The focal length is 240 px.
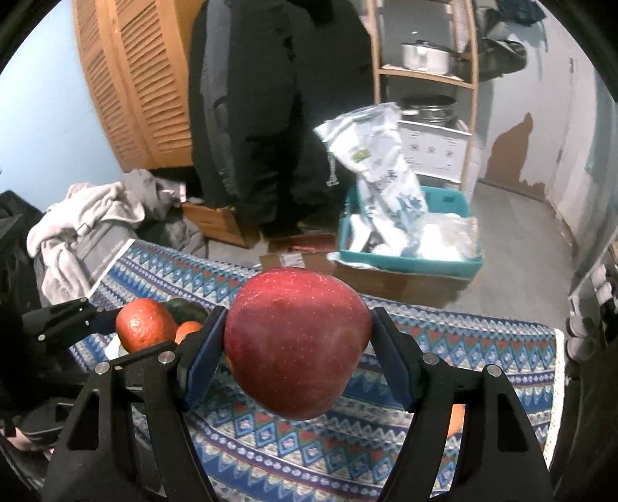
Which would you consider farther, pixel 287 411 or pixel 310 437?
pixel 310 437

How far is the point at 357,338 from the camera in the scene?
0.089m

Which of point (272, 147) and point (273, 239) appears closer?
point (272, 147)

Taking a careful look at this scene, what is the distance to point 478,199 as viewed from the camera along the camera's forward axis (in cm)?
109.3

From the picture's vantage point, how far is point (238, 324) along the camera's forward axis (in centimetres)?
9.0

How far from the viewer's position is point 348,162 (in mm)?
469

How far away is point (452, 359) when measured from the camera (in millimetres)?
299

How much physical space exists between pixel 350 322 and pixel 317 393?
0.031 m

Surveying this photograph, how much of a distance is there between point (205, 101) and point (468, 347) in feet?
2.561

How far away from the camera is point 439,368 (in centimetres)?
6.5

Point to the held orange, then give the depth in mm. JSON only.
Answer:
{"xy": [145, 324], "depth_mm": 126}

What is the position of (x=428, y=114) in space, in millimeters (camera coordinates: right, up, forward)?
(407, 427, 581)

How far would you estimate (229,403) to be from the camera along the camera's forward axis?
29.0 centimetres

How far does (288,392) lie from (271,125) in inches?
20.75

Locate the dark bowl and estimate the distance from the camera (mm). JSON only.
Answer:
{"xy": [189, 307], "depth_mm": 437}

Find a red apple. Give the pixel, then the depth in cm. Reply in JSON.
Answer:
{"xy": [294, 367], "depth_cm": 7.7}

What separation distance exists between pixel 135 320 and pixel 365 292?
0.550m

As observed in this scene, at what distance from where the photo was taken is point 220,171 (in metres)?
0.644

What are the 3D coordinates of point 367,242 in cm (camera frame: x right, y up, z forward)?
(16.6, 1.9, 56.6)
